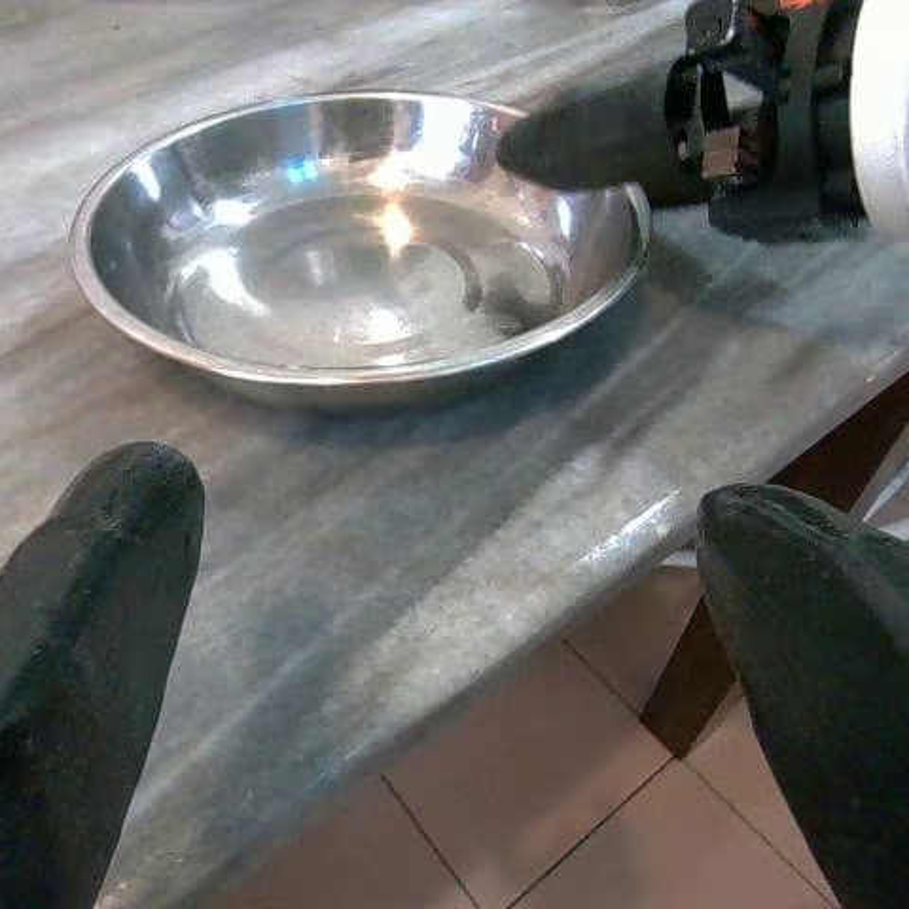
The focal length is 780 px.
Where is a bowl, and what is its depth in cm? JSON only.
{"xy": [339, 264], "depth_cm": 22.8}
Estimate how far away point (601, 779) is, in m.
0.830
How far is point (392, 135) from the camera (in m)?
0.265
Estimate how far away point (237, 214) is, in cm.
24.5
